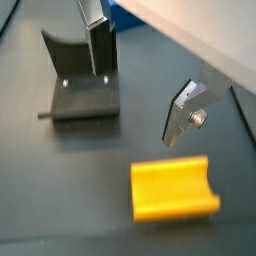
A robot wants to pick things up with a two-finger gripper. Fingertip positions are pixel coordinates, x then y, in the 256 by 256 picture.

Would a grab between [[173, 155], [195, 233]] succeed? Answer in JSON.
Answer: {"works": true}

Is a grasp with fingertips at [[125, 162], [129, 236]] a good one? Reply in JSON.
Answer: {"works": false, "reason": "off_balance"}

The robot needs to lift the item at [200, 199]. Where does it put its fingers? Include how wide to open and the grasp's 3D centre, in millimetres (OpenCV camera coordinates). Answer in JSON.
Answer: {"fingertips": [[164, 159], [176, 232]], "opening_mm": 72, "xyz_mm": [59, 64, 206]}

